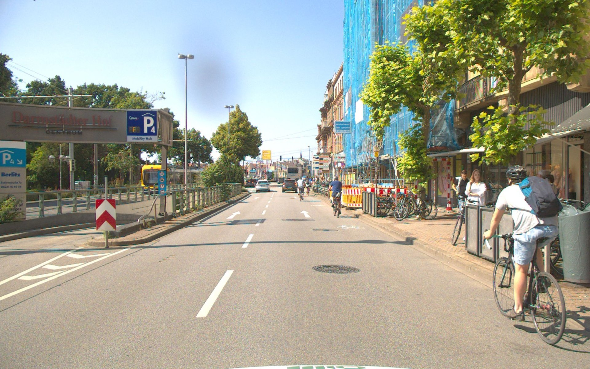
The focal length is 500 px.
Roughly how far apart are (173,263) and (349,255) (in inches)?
142

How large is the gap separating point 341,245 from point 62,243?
8144mm

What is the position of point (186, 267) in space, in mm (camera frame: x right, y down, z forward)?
(-2118, 1524, 9290)

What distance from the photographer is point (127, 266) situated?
9.46 meters

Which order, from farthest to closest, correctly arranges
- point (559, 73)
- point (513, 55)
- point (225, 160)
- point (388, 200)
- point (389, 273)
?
1. point (225, 160)
2. point (388, 200)
3. point (513, 55)
4. point (559, 73)
5. point (389, 273)

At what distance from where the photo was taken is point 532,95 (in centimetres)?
1645

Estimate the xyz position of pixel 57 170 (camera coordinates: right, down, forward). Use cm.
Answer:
(-2731, -114, 5600)

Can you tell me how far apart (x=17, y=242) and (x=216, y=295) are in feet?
35.1

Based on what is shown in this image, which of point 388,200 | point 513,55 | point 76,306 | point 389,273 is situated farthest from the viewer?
point 388,200

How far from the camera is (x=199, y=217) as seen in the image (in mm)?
21798

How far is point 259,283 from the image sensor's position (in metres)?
7.50

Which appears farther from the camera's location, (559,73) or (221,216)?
(221,216)

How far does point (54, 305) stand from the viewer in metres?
6.38

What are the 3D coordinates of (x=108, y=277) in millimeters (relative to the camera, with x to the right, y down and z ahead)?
(-3245, 1545, 8393)

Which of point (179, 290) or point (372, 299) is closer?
point (372, 299)

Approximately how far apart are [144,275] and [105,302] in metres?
1.90

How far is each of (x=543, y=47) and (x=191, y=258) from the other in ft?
25.8

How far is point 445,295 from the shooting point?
6.95m

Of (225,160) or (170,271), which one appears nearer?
(170,271)

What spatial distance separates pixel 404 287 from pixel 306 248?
4126 mm

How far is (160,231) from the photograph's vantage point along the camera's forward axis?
15.2m

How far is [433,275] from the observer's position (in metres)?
8.37

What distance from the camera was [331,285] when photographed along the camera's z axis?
746cm
